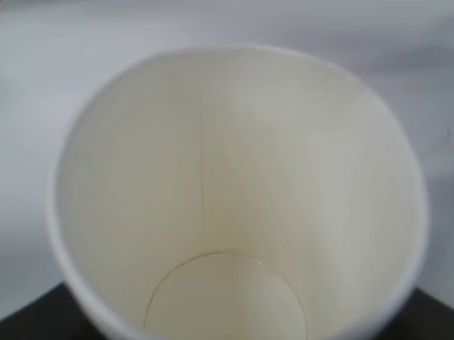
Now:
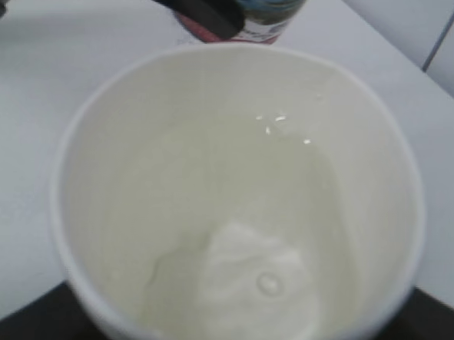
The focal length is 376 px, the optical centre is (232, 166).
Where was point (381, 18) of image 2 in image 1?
out of view
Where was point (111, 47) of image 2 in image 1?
out of view
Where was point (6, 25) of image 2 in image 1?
out of view
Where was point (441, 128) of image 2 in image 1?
out of view
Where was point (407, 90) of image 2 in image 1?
out of view
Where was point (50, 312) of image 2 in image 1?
on the gripper
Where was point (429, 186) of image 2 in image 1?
out of view
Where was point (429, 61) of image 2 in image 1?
out of view
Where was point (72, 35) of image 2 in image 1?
out of view
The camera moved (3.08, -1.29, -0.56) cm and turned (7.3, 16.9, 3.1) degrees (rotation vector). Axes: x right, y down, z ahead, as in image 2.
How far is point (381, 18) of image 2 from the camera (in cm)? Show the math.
In image 1: out of view, so can't triangulate
Depth by eye ≈ 49.4 cm
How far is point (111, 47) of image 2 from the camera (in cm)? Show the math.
In image 1: out of view, so can't triangulate
Depth by eye ≈ 41.8 cm
